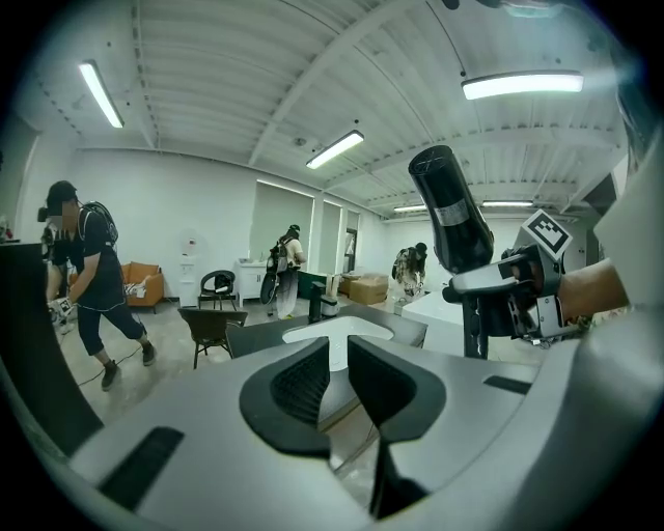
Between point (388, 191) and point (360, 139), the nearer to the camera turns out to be point (360, 139).
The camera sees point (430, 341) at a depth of 1.34 metres.
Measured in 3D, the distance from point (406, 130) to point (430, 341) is 2.64 metres.
